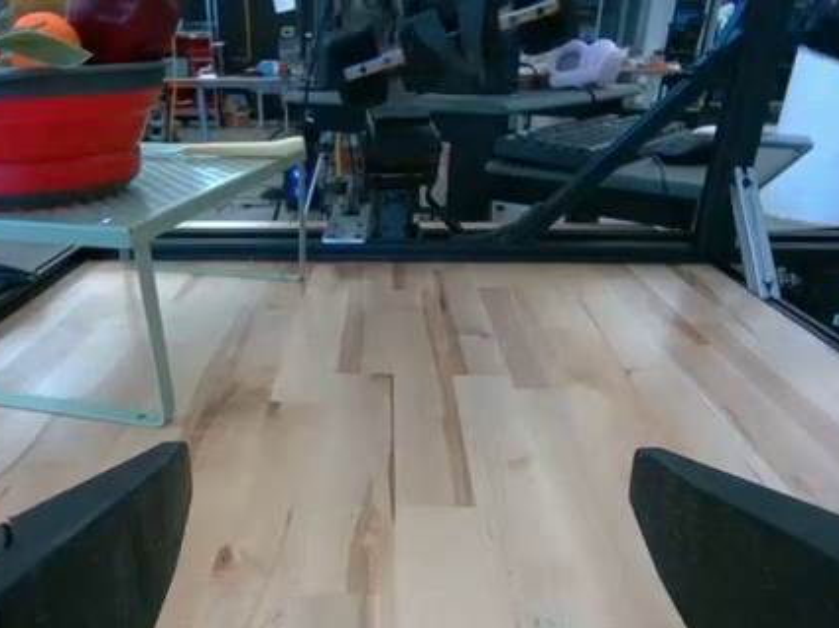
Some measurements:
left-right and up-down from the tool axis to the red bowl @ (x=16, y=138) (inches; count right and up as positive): [-9, 2]
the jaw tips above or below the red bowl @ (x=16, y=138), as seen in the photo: below
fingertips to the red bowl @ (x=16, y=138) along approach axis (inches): 13
